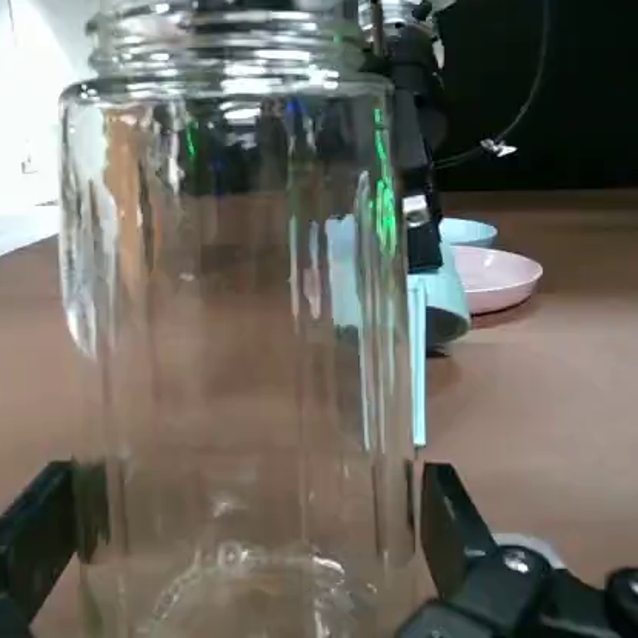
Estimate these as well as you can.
Prompt: The jar near (246, 300) — depth?
A) 2in B) 16in C) 4in D) 8in
Response: C) 4in

